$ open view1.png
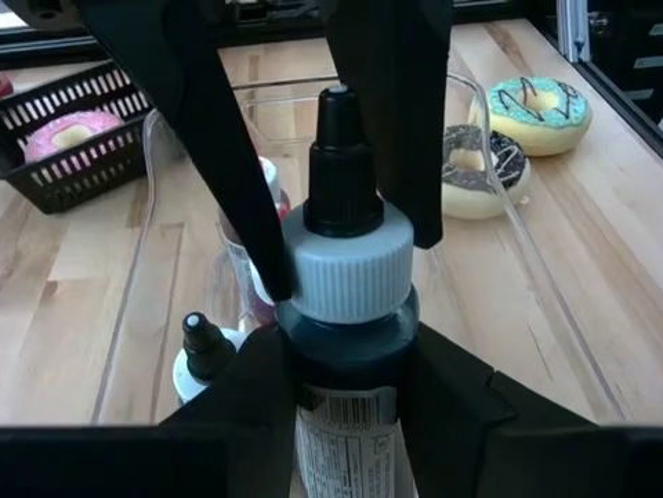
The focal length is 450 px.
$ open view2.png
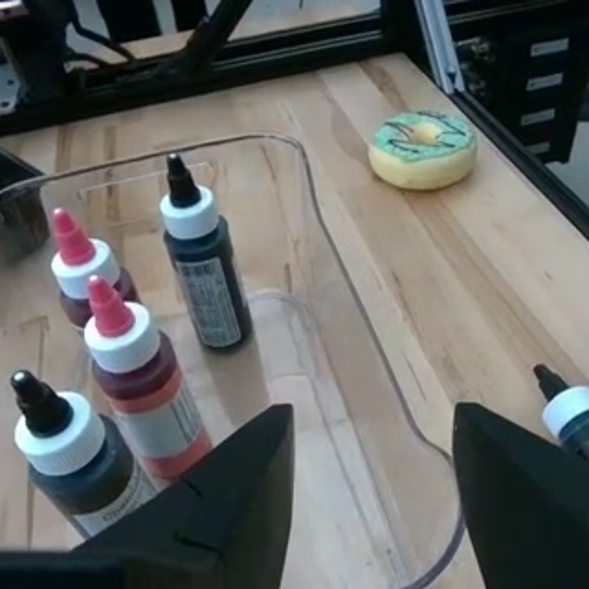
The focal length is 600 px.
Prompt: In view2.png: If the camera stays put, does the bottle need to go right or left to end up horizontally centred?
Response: Right.

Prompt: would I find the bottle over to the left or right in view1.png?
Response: Left.

